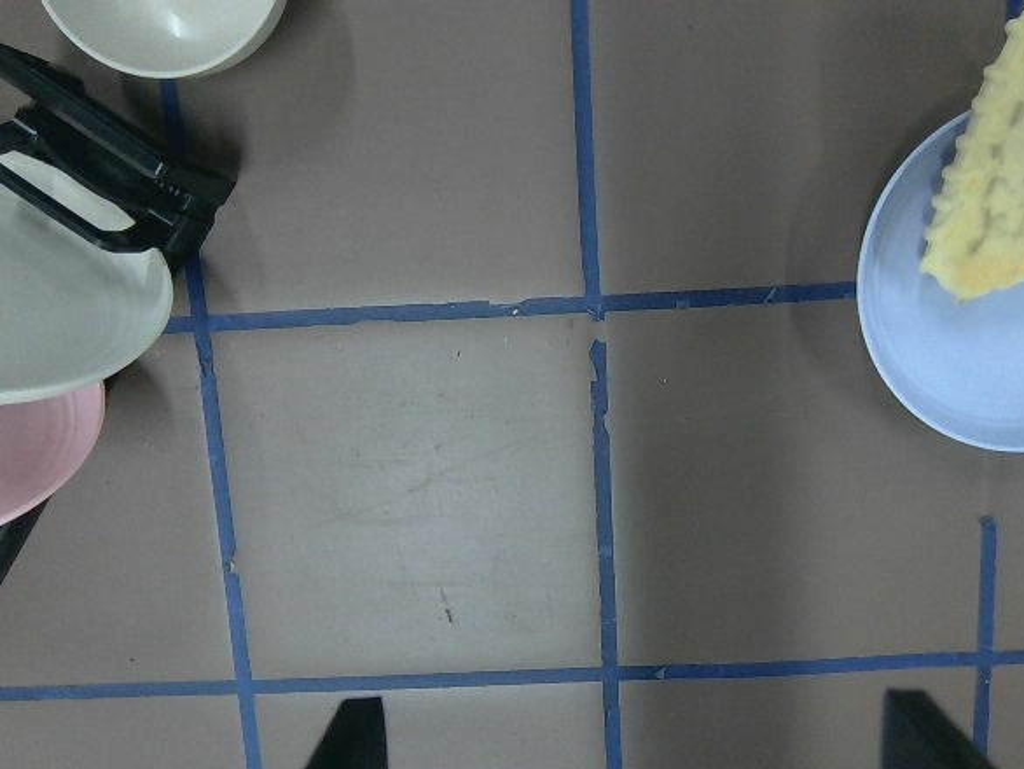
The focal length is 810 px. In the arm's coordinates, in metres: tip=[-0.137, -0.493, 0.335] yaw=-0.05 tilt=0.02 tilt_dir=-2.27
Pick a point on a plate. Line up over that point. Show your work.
Plate: at (1007, 371)
Where the gripper would land: (595, 442)
Offset right in the picture: about 0.247 m
Offset up in the picture: about 0.039 m
Picture right, in the arm's axes = (cos(yaw), sin(yaw)) = (cos(-0.05), sin(-0.05)) = (0.999, -0.050)
Picture up, in the arm's axes = (-sin(yaw), cos(yaw)) = (0.050, 0.999)
Move = offset right * picture right + offset up * picture up = 0.247 * (0.999, -0.050) + 0.039 * (0.050, 0.999) = (0.249, 0.027) m
Goal = tip + move = (-0.137, -0.493) + (0.249, 0.027) = (0.112, -0.466) m
Distance to move = sqrt(0.249^2 + 0.027^2) = 0.250 m
Lined up already (within 0.02 m)? 0.250 >= 0.02, so no
